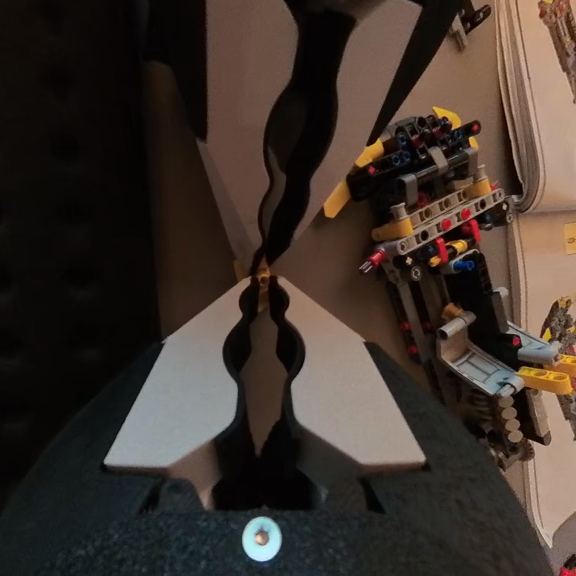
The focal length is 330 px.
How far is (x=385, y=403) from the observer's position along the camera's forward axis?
7.6cm

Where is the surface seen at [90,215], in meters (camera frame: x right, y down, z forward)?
(-0.070, -0.025, 0.113)

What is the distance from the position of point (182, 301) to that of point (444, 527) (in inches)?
4.84

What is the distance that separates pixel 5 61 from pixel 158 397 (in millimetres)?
117

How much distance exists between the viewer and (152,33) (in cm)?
13.6

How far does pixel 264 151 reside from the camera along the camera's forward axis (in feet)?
0.37

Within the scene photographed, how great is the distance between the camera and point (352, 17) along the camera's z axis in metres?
0.10

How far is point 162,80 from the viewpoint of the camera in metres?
0.14

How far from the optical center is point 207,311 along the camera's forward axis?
0.11m

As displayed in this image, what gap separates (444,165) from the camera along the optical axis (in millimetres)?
180

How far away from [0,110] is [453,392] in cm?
25.5

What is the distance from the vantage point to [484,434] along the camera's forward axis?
0.701 ft

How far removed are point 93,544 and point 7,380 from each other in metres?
0.08

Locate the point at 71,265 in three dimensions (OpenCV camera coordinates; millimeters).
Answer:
(-75, -7, 109)

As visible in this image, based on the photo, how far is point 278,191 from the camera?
170 millimetres

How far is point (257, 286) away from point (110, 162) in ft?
0.23

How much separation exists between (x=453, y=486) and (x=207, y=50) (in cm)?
11.5

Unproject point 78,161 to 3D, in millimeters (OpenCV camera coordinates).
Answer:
(-73, -43, 112)
